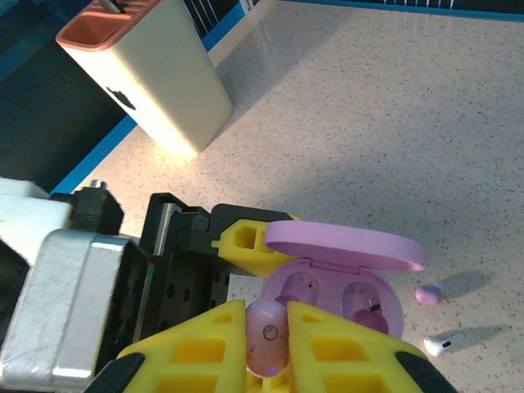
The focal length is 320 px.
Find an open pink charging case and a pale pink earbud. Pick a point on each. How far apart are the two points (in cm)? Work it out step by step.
Open pink charging case: pixel (336, 295), depth ≈ 13.2 cm
Pale pink earbud: pixel (266, 348), depth ≈ 8.4 cm
Offset across the image ≈ 2.9 cm
Depth offset = 13.2 - 8.4 = 4.8 cm
Distance = √(offset across the image² + depth offset²) = √(2.9² + 4.8²) = 5.6 cm
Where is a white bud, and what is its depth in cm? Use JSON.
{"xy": [446, 342], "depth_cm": 26.7}
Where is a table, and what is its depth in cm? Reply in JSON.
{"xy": [368, 123], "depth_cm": 42.4}
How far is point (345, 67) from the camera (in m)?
0.494
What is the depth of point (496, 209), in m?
0.318
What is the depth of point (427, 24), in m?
0.484
